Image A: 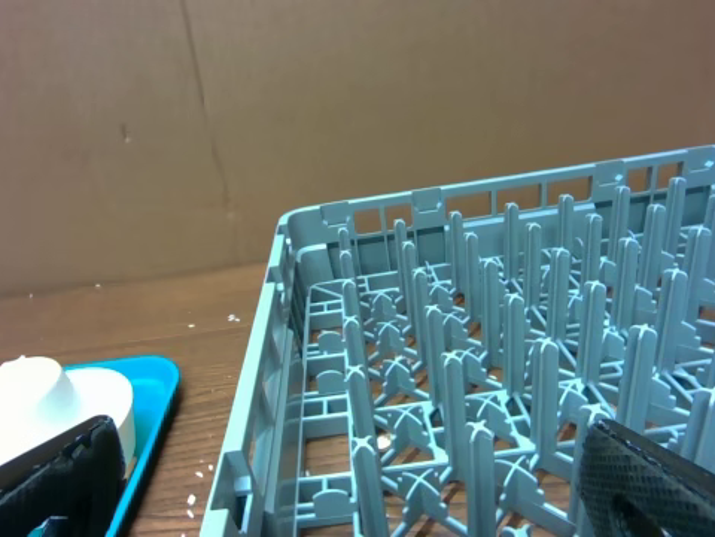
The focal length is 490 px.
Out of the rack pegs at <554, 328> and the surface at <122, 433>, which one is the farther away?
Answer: My answer is the rack pegs at <554, 328>.
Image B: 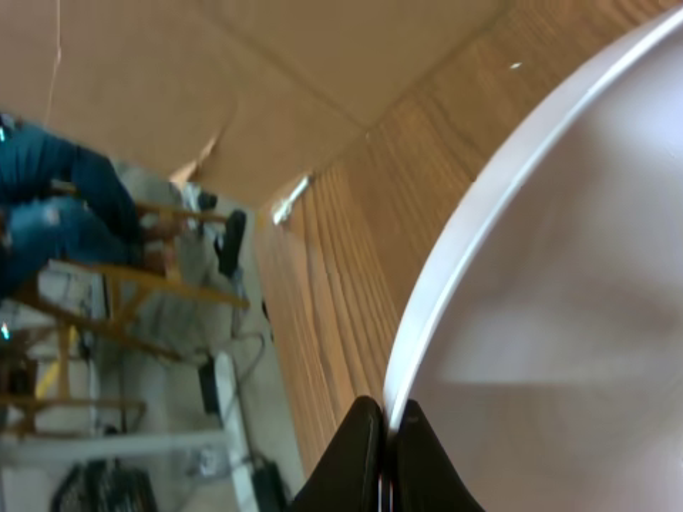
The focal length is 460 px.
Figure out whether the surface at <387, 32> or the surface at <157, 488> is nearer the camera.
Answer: The surface at <387, 32> sits closer.
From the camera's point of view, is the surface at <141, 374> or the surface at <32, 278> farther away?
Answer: The more distant is the surface at <141, 374>.
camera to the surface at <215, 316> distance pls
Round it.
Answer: 81 inches from the camera.
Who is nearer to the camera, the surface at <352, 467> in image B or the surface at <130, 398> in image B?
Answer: The surface at <352, 467> in image B, it seems.
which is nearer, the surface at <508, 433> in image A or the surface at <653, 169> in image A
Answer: The surface at <508, 433> in image A is nearer the lens.
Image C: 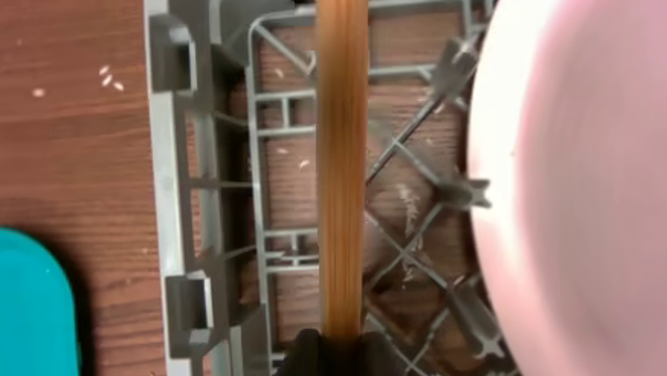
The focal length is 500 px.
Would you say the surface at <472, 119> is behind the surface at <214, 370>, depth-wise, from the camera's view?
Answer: no
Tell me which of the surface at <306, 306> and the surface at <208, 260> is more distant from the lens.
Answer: The surface at <306, 306>.
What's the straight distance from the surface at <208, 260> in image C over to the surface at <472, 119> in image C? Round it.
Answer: Close to 5 inches.
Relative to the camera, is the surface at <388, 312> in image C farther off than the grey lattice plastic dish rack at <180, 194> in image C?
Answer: yes
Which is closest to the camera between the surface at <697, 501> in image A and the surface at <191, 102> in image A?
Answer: I'd say the surface at <697, 501> in image A.
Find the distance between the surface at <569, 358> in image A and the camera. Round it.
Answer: Close to 14 inches.
